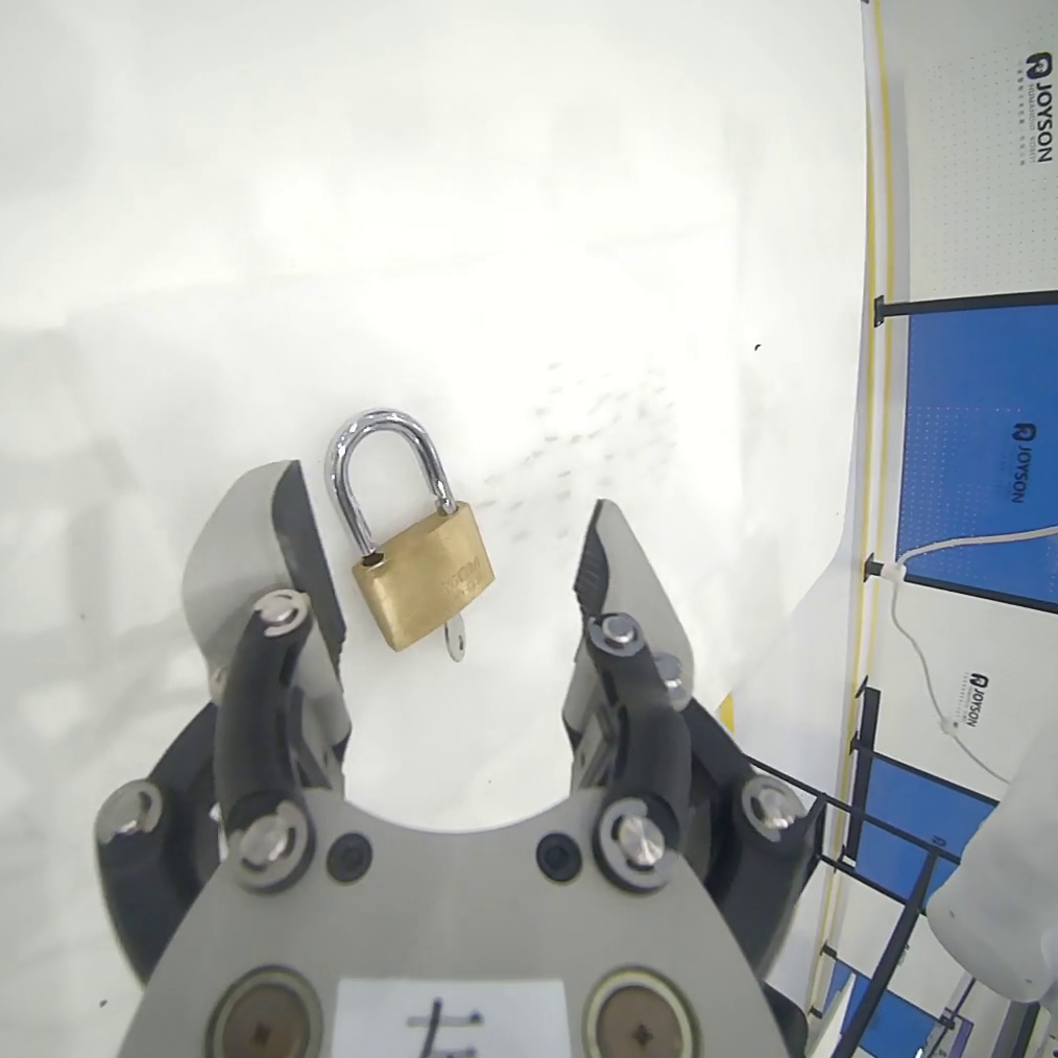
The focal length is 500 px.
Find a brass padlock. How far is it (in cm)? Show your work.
Pixel: (417, 582)
Opposite edges: (361, 553), (473, 515)
Span in pixels = sqrt((473 - 361)^2 + (553 - 515)^2) = 118 px
Physical span: about 4.1 cm
Depth = focal length * physical span / span in pixels = 500 * 4.1 / 118 = 17.4 cm
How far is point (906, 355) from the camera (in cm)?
242.1
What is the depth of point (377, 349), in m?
0.156
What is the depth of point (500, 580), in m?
0.207
